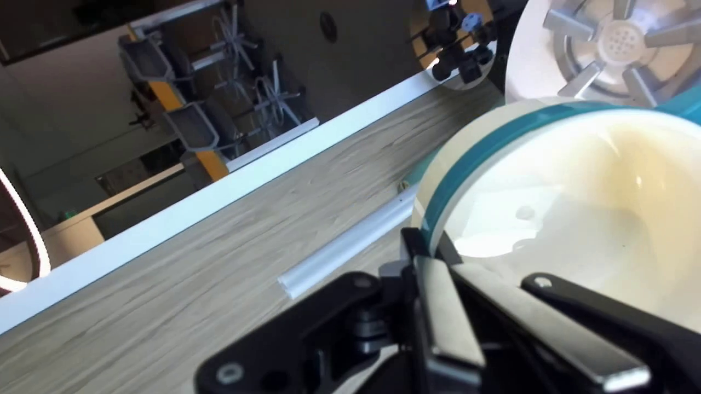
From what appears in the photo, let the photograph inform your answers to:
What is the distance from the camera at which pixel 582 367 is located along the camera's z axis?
0.245 ft

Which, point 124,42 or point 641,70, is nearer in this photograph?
point 641,70

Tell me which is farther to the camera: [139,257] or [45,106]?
[45,106]

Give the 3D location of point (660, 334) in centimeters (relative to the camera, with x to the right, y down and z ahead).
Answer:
(7.6, 3.3, 9.9)

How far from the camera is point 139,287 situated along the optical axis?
4.246 ft

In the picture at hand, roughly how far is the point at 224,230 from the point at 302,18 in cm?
225.5

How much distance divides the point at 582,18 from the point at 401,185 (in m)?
1.221

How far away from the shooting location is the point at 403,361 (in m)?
0.087

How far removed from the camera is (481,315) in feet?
0.372

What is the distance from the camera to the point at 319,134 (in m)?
1.660

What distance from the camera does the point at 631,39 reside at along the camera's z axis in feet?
1.114

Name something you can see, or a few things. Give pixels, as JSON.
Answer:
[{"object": "teal band", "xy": [464, 167]}]

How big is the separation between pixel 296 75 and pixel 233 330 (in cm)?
284.2

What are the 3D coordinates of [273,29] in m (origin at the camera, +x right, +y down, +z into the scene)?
(-0.705, -1.514, 3.586)

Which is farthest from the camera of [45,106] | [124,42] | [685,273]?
[45,106]

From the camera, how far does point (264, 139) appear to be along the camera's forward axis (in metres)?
4.048

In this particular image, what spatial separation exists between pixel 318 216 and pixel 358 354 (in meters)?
1.404

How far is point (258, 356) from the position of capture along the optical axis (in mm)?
82
